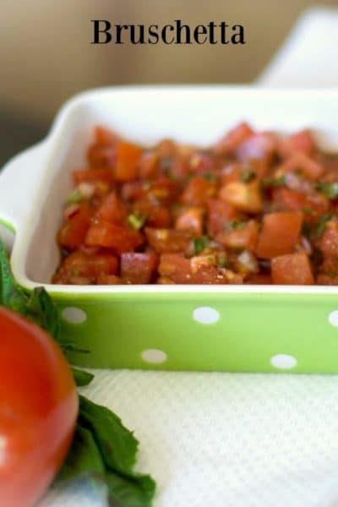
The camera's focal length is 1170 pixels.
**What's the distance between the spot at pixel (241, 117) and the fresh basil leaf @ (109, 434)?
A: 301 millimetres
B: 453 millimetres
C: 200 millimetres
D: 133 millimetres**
C

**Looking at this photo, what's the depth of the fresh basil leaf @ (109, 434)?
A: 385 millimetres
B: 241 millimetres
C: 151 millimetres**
A

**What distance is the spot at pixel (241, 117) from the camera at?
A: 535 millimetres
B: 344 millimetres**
A

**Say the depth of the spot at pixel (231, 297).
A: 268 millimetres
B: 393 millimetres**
B

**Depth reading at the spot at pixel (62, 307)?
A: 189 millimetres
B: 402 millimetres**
B

